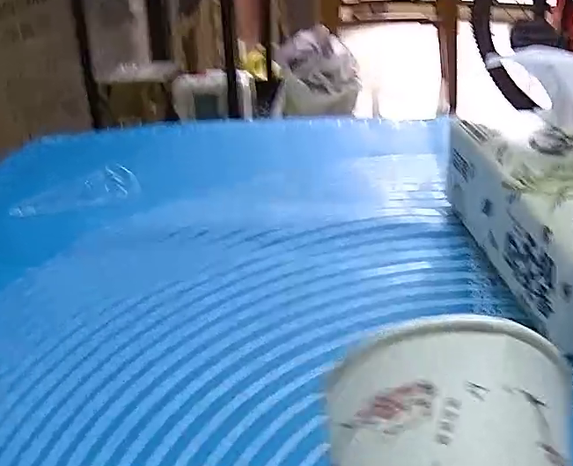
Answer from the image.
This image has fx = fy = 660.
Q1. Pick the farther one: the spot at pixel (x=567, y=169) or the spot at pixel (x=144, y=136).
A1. The spot at pixel (x=144, y=136) sits farther back.

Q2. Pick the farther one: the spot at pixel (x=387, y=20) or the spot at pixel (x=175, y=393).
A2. The spot at pixel (x=387, y=20) sits farther back.

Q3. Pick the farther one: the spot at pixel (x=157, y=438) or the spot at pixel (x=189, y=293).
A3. The spot at pixel (x=189, y=293) sits farther back.

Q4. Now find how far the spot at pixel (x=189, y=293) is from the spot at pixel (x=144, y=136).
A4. 8.6 inches

